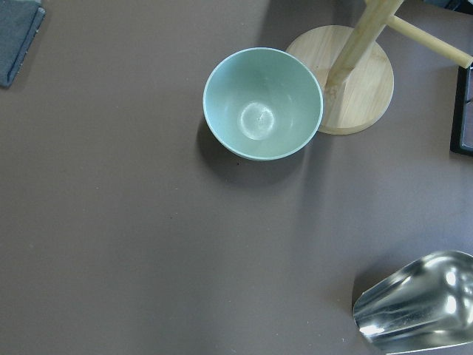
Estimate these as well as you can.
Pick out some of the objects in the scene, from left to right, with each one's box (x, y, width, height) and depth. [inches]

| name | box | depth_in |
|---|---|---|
| blue folded cloth | [0, 0, 45, 87] | 17.3 |
| light green bowl | [203, 47, 120, 113] | 16.9 |
| wooden mug rack | [287, 0, 186, 135] | 17.5 |
| metal scoop | [353, 251, 120, 103] | 14.6 |

